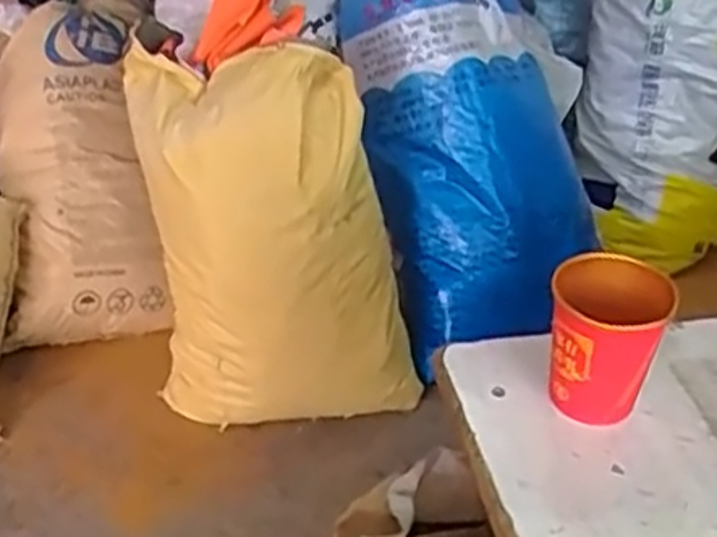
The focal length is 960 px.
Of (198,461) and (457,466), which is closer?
(457,466)

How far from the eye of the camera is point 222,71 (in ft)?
4.845

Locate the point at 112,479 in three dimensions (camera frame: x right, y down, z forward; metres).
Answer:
(-0.389, 0.334, 1.517)

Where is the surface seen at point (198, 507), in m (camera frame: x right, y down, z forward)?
(-0.247, 0.368, 1.479)

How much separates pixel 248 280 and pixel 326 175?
0.628 feet

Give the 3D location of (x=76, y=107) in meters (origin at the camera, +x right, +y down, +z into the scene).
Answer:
(-0.509, -0.291, 1.730)

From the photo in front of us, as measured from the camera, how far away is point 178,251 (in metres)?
1.449

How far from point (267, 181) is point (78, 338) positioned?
563 mm

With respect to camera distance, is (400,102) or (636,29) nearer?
(400,102)

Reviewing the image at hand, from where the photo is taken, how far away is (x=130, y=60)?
1.504 m

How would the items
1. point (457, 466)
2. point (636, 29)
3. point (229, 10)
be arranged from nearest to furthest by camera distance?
point (457, 466)
point (229, 10)
point (636, 29)

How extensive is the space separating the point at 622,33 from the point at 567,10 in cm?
19.2

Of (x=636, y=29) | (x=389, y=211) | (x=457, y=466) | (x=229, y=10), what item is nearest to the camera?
(x=457, y=466)

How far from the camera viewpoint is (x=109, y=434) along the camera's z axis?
1.605 metres

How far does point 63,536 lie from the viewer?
143.2cm

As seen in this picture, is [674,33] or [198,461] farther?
[674,33]

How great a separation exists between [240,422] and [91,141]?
0.588m

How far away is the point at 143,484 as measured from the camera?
1.513 meters

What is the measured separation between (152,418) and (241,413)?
193 millimetres

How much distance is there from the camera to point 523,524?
526 millimetres

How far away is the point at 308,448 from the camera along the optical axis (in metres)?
1.570

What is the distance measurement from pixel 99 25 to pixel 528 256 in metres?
0.915

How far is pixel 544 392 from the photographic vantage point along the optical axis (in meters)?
0.607
